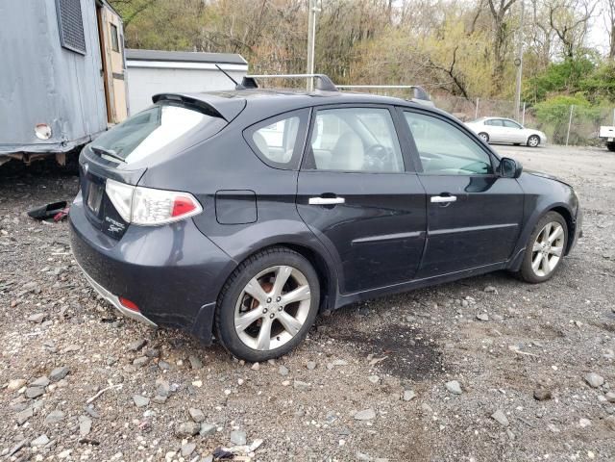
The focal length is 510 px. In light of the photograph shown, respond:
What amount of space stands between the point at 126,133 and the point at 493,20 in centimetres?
3950

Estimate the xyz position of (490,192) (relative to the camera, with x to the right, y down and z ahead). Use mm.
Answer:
(1435, -305, 4016)

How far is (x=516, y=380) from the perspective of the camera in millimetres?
3137

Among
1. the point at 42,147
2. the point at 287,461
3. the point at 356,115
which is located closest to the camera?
the point at 287,461

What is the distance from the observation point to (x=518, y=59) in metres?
32.6

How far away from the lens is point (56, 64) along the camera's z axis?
5.76m

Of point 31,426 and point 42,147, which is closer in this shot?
point 31,426

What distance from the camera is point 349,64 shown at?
32656mm

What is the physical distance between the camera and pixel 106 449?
7.81ft

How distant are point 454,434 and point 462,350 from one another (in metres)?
0.91

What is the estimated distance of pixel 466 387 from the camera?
3.04 m

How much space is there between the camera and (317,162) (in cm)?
319

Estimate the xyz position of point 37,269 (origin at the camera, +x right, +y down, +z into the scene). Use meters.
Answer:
(-2.30, 0.32, 4.37)

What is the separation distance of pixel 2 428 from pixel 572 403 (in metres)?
3.03

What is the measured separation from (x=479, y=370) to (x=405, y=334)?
575mm

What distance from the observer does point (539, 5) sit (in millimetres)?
37719

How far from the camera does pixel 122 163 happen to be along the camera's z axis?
293cm

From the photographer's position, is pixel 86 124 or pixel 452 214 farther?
pixel 86 124

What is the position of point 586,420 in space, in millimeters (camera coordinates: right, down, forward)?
(1523, 1030, 2795)

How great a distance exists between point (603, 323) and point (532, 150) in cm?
1974

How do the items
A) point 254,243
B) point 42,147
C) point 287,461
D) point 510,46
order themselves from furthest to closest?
point 510,46 > point 42,147 > point 254,243 > point 287,461

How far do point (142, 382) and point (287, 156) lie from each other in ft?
5.07

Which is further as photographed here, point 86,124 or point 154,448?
point 86,124
